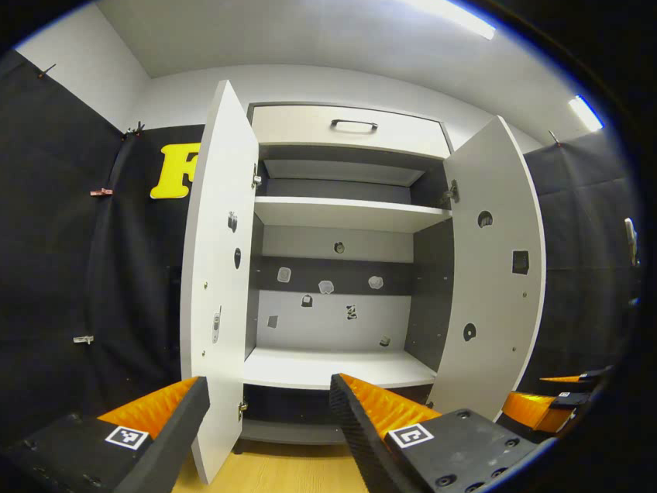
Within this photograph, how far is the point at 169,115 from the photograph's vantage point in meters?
0.95

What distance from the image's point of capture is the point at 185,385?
104 mm

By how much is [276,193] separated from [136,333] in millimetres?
858

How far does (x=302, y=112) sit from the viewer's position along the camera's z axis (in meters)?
0.58

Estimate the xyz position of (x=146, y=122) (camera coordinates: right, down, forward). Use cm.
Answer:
(-92.8, -82.9, 93.4)

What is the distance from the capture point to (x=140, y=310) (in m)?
0.74

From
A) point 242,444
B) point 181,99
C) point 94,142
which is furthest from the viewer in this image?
point 181,99

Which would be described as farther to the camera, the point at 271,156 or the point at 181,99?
the point at 181,99

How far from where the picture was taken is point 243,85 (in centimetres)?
109.9

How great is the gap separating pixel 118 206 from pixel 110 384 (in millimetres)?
951

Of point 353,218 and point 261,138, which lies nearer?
point 261,138

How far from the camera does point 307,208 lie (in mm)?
581

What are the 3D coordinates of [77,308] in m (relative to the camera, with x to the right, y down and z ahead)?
(-0.947, 0.264, 0.552)

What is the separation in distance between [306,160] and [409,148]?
0.29 meters

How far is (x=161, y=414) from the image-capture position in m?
0.07

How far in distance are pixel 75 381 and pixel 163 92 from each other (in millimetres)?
1836

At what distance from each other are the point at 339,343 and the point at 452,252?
0.48m

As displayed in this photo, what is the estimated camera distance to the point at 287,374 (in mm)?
504

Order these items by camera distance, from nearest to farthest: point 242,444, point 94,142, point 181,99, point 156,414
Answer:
point 156,414
point 242,444
point 94,142
point 181,99

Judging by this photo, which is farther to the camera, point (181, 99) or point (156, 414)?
point (181, 99)

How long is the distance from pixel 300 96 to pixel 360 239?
37.18 inches

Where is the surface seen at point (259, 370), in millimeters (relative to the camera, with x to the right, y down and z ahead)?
(-149, 336, 507)

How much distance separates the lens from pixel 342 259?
0.81m
